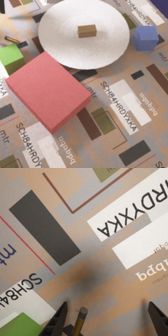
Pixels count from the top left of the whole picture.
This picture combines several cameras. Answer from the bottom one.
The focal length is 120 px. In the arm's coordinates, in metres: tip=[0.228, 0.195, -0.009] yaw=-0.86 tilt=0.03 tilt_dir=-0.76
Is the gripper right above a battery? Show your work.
Battery: pixel (79, 321)
Going straight down, the gripper lands at: (106, 294)
Gap right in the image ≈ -0.034 m
Gap up in the image ≈ -0.033 m
Image right, in the arm's axes = (cos(yaw), sin(yaw)) = (cos(-0.86), sin(-0.86)) = (0.652, -0.758)
Image up, in the arm's axes = (-sin(yaw), cos(yaw)) = (0.758, 0.652)
Move = gap right * image right + gap up * image up = -0.034 * (0.652, -0.758) + (-0.033) * (0.758, 0.652) = (-0.047, 0.004) m
New position = tip + move = (0.228, 0.195) + (-0.047, 0.004) = (0.181, 0.199) m
Distance to move = sqrt((-0.047)^2 + 0.004^2) = 0.047 m
Lined up (within 0.02 m)? 0.047 >= 0.02, so no
